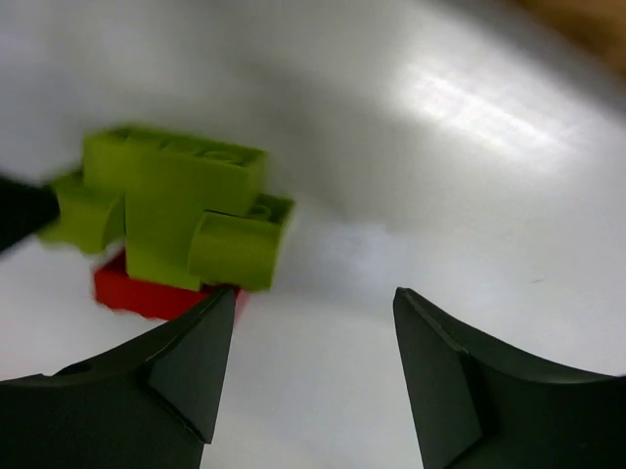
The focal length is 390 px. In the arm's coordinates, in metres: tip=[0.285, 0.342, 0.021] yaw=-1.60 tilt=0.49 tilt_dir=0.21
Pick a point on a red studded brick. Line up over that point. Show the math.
Red studded brick: pixel (148, 294)
Where the gripper would land: (322, 257)
Gap right in the image ≈ -0.070 m
Gap up in the image ≈ -0.006 m
Image right, in the arm's axes = (cos(yaw), sin(yaw)) = (cos(-1.60), sin(-1.60)) = (-0.029, -1.000)
Image up, in the arm's axes = (-sin(yaw), cos(yaw)) = (1.000, -0.029)
Move = gap right * image right + gap up * image up = -0.070 * (-0.029, -1.000) + (-0.006) * (1.000, -0.029) = (-0.004, 0.070) m
Target = tip + move = (0.285, 0.342) + (-0.004, 0.070) = (0.281, 0.412) m
Distance to move = sqrt((-0.004)^2 + 0.070^2) = 0.070 m
Lined up to begin with (within 0.02 m)? 0.070 >= 0.02, so no
